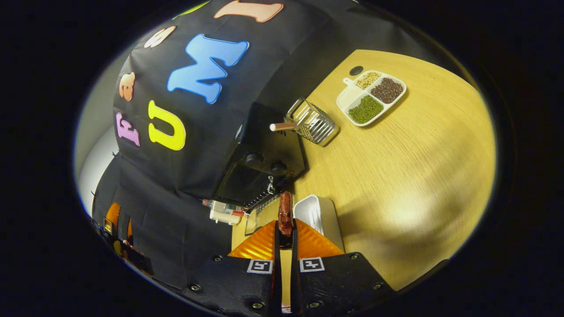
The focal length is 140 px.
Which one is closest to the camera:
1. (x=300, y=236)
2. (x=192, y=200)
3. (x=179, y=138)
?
(x=300, y=236)

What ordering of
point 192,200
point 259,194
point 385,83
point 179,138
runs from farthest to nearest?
point 192,200
point 179,138
point 259,194
point 385,83

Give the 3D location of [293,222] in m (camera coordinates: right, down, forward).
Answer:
(0.009, 0.064, 0.122)

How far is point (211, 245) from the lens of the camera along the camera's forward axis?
103.8cm

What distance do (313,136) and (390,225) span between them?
0.827 ft

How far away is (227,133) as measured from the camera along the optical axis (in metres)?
0.615

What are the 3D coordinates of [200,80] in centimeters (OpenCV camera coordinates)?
(-33.9, -37.8, 41.5)

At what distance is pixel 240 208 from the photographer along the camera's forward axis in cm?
56.2

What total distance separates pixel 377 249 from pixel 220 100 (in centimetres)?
68.1

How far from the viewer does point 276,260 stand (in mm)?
67

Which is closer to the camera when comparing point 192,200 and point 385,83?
point 385,83

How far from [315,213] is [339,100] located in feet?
0.958

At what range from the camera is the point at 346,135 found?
27.1 centimetres

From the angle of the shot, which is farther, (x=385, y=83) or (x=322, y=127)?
(x=322, y=127)

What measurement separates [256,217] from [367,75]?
2.026 ft

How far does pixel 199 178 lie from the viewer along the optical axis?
820mm

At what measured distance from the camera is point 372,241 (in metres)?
0.140

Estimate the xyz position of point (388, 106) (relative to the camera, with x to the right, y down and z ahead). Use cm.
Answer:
(17.7, -10.6, 17.3)

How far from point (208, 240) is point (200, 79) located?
1417 mm

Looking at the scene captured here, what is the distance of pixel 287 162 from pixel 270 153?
0.051 meters

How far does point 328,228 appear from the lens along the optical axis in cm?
18.4

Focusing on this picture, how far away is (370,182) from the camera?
0.191 m

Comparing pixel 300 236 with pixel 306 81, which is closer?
pixel 300 236
